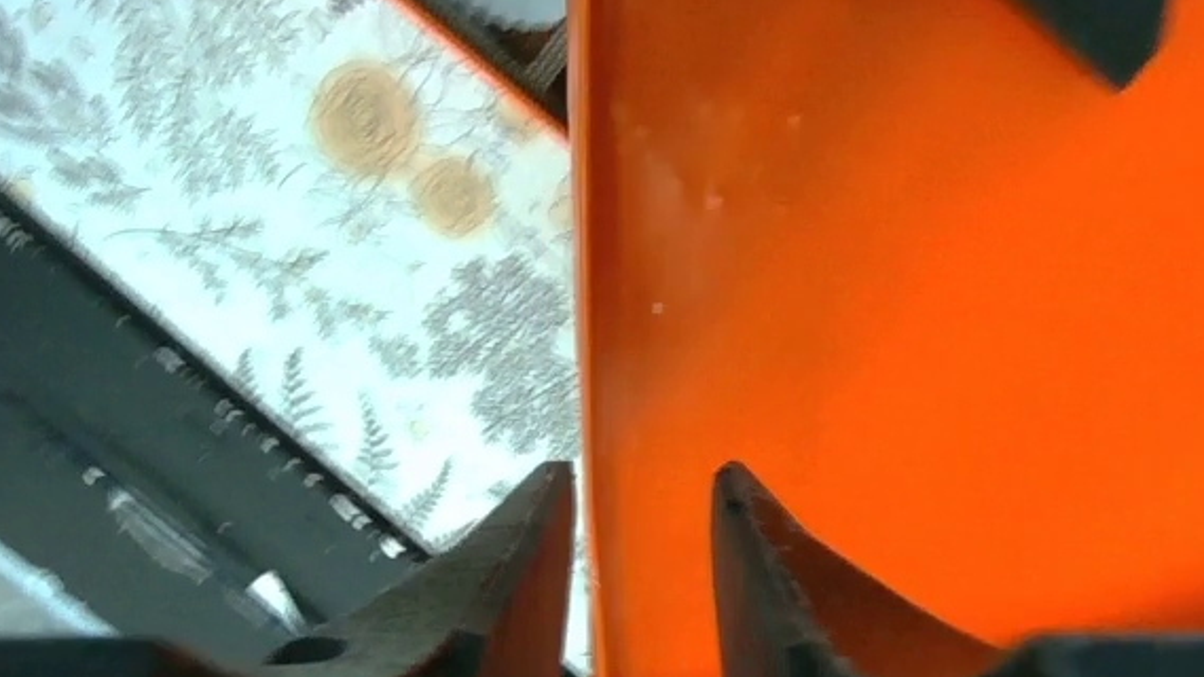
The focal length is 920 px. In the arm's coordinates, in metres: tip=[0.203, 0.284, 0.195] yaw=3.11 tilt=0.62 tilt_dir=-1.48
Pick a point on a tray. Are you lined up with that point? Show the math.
Tray: at (1099, 337)
Going straight down, the gripper lands at: (655, 411)
Error right in the picture ≈ 0.097 m
Error up in the picture ≈ 0.008 m
Picture right, in the arm's axes = (cos(yaw), sin(yaw)) = (cos(3.11), sin(3.11)) = (-1.000, 0.032)
Picture up, in the arm's axes = (-sin(yaw), cos(yaw)) = (-0.032, -1.000)
Move = error right × picture right + error up × picture up = 0.097 × (-1.000, 0.032) + 0.008 × (-0.032, -1.000) = (-0.097, -0.005) m
Goal = tip + move = (0.203, 0.284) + (-0.097, -0.005) = (0.106, 0.279) m
Distance to move = √((-0.097)² + (-0.005)²) = 0.097 m
Lined up (within 0.02 m)? 0.097 ≥ 0.02, so no
